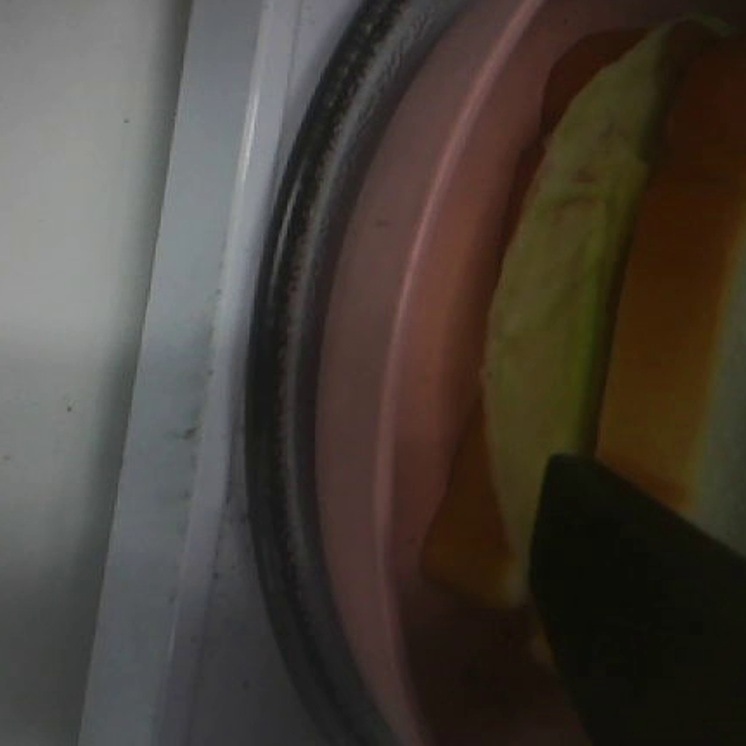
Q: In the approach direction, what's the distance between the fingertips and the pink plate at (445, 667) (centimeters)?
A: 4.0
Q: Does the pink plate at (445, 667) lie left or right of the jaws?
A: right
